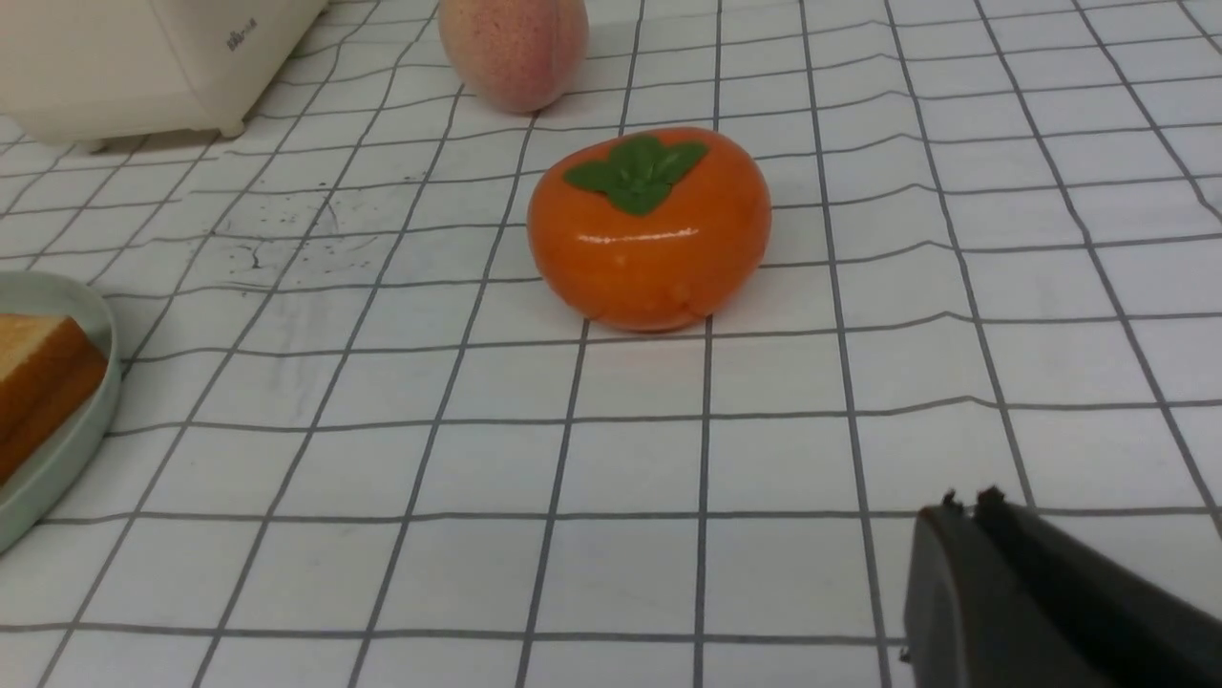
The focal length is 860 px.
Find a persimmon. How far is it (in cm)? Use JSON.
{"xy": [648, 225], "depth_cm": 28.4}
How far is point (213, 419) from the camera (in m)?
0.326
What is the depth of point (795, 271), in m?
0.337
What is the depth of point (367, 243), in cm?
39.6
